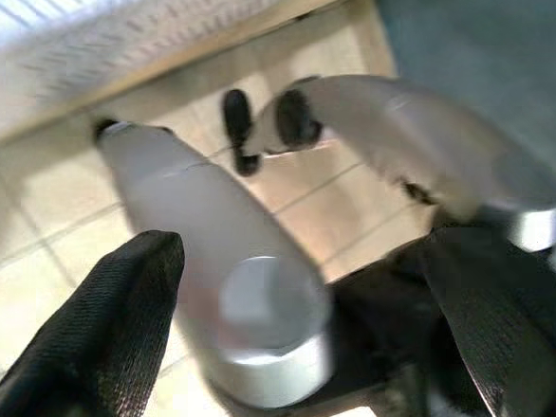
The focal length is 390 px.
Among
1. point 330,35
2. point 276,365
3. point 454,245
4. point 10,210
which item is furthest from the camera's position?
point 330,35

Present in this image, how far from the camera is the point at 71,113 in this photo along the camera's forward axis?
2.068ft

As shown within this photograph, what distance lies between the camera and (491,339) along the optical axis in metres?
0.074

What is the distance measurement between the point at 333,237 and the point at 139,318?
33.47 inches

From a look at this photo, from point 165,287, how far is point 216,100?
681 millimetres

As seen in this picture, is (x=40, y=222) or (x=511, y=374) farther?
(x=40, y=222)

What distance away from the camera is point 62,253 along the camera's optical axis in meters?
0.666

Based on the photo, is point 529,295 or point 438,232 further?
point 438,232

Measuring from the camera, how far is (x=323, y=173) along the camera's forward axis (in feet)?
2.843

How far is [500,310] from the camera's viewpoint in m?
0.070

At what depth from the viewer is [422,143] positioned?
29.0cm

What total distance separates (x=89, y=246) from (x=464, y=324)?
70.7cm

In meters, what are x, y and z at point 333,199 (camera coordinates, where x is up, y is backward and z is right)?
(0.020, -0.889, 0.128)

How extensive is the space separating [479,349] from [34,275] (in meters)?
0.741

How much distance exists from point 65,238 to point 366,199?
2.094 feet

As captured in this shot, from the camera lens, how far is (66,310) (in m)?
0.065

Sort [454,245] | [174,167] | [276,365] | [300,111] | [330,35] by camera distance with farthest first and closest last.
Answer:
[330,35], [300,111], [174,167], [276,365], [454,245]

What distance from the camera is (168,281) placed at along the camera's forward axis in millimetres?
91

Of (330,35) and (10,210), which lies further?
(330,35)

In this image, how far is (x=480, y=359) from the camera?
7.8 cm

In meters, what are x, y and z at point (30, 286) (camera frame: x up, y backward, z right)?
(-0.134, -0.656, -0.423)

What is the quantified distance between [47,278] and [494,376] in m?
0.742

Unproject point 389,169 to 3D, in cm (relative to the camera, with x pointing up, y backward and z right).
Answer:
(3.4, -33.1, 9.6)
